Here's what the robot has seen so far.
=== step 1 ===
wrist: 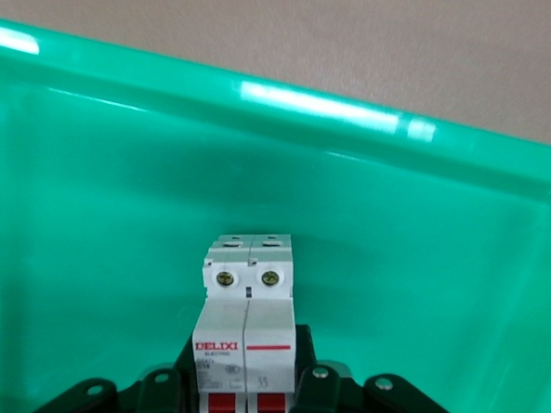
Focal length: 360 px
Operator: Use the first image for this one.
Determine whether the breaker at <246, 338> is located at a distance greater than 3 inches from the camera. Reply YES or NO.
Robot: YES.
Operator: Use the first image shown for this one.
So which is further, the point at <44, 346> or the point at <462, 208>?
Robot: The point at <44, 346>.
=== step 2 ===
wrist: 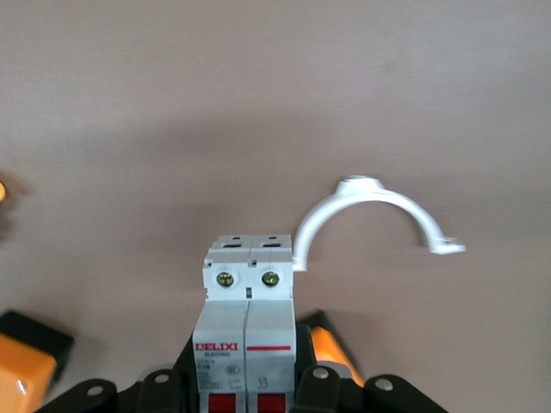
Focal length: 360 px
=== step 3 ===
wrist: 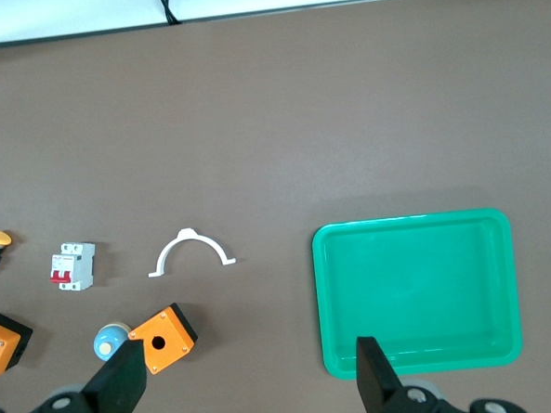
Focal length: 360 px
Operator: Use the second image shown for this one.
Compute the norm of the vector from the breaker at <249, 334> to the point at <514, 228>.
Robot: 11.1 inches.
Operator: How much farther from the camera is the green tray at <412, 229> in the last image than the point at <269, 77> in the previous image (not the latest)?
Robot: 13.3 inches.
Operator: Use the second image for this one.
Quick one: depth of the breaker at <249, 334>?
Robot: 4.9 inches.
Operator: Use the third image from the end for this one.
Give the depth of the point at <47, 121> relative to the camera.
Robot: 7.2 inches.
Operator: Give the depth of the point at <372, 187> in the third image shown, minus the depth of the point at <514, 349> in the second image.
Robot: 11.5 inches.
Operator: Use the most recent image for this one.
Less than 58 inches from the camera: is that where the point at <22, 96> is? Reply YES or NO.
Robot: YES.
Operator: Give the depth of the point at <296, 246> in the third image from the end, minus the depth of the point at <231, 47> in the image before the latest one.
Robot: -3.6 inches.
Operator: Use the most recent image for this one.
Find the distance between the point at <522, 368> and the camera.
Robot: 24.2 inches.
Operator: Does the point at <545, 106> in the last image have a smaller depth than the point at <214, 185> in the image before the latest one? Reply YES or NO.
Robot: NO.
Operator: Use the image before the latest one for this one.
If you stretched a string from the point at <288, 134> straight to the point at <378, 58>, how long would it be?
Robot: 3.5 inches.
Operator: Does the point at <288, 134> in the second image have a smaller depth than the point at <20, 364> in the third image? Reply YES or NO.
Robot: YES.
